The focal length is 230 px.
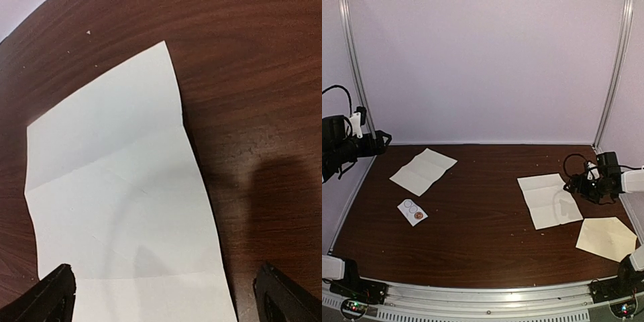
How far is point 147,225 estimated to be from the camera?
0.150m

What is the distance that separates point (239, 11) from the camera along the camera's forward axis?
138 mm

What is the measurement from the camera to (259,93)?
12.7 centimetres

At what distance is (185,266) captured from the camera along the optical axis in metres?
0.134

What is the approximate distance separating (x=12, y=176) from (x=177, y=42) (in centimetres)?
24.1

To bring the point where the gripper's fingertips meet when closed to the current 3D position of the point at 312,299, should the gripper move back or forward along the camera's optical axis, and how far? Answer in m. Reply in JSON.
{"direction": "back", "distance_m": 0.037}

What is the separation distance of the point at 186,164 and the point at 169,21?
0.120 metres

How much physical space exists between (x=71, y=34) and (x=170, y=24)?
13.6 centimetres

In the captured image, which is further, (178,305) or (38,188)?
(38,188)

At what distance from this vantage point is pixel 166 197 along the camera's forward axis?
14.7 centimetres

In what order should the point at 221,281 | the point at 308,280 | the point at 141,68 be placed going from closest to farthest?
the point at 308,280
the point at 221,281
the point at 141,68

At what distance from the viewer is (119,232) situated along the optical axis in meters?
0.160

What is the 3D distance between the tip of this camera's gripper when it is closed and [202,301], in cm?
5.5

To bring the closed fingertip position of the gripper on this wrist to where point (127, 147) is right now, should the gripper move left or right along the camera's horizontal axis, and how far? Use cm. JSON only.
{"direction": "left", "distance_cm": 2.7}

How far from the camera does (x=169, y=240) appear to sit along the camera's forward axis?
0.141 meters

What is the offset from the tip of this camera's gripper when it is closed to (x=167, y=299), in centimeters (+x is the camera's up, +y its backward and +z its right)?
(-4.1, -4.4, 0.2)

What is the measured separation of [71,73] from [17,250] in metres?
0.218

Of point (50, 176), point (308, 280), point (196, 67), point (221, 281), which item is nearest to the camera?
point (308, 280)

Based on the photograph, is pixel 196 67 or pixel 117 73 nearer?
pixel 196 67

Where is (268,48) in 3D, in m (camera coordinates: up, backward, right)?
(0.074, -0.126, 0.071)

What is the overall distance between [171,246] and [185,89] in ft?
0.344

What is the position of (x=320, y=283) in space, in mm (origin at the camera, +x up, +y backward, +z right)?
(-71, -95, 92)

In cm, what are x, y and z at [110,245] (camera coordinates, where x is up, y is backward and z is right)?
(-6.4, -16.2, -3.8)

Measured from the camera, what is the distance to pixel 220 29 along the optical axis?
0.143 m

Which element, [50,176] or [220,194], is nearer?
[220,194]

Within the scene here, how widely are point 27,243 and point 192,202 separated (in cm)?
20.0

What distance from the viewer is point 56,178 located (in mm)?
199
